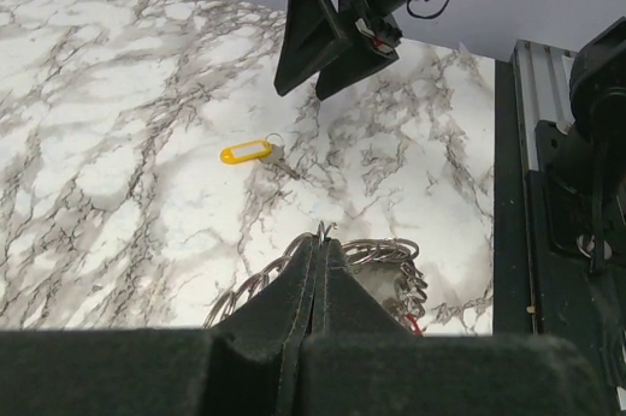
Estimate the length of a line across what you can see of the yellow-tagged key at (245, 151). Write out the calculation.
True size ≈ 4.9 cm
Edge pixels: (220, 158), (272, 145)
Size in the image = √((272 - 220)² + (158 - 145)²) = 54 px
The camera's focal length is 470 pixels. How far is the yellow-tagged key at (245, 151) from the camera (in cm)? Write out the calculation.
Distance = focal length · true size / size in the image = 470 · 4.9 / 54 = 42.6 cm
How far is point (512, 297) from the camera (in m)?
0.368
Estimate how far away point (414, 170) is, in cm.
45.7
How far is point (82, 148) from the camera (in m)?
0.420
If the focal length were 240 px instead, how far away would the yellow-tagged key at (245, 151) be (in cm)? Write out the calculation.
Distance = focal length · true size / size in the image = 240 · 4.9 / 54 = 21.8 cm
